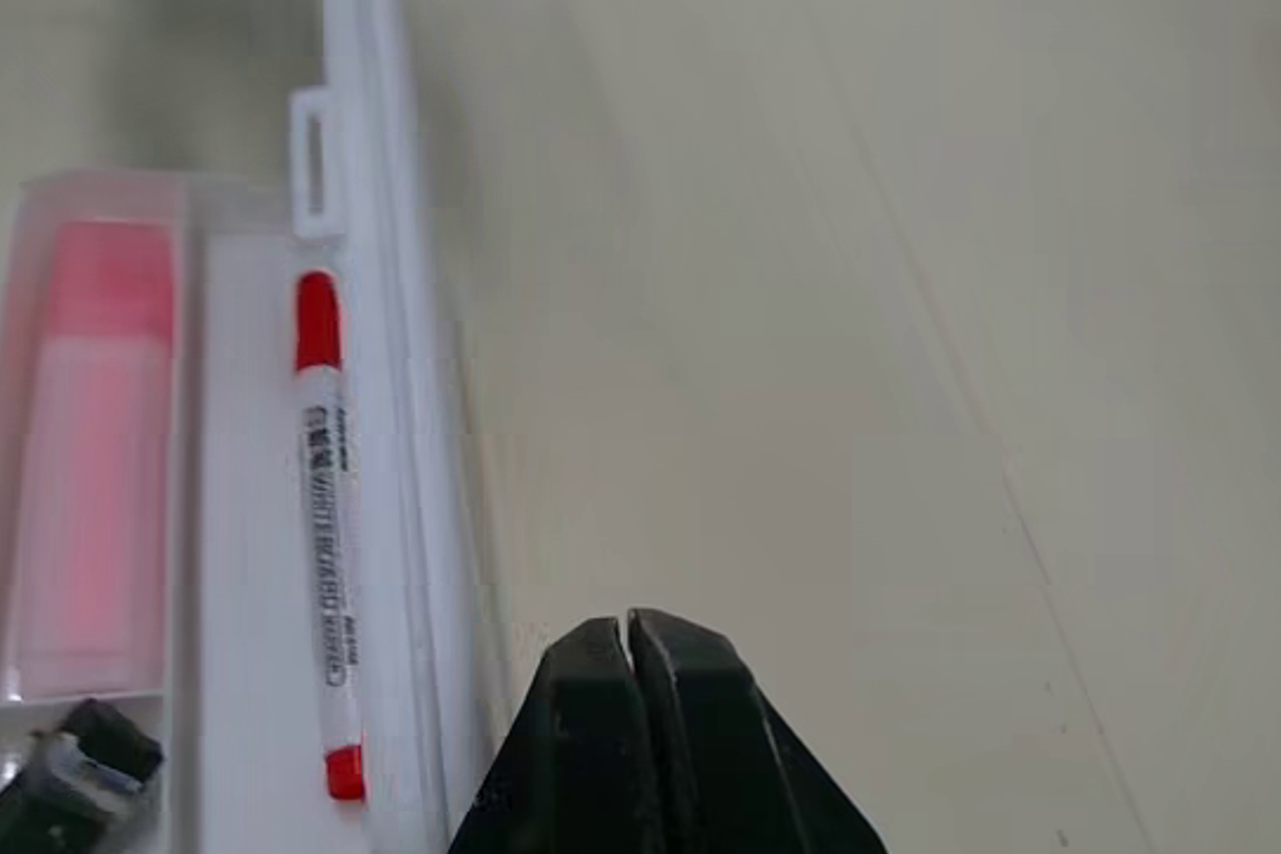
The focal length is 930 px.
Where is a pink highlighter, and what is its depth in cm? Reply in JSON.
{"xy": [90, 534], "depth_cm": 18.5}
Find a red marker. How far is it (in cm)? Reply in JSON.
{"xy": [322, 388], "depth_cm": 20.9}
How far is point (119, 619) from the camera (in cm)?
18.0
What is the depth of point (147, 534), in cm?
18.8
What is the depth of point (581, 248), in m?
0.267
